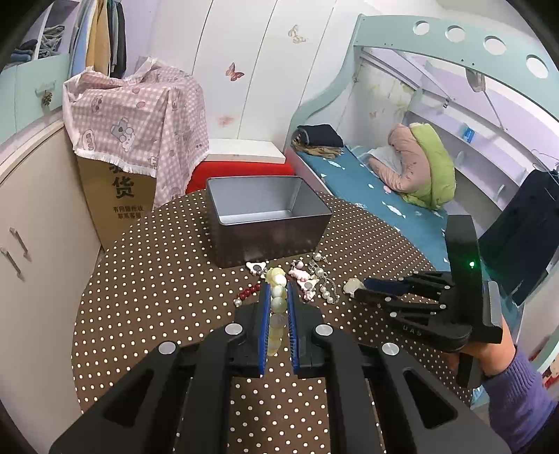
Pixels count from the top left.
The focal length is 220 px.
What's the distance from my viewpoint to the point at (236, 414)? About 134 mm.
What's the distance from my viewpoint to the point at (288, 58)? About 1135 mm.
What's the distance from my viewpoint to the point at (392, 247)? About 366 mm.
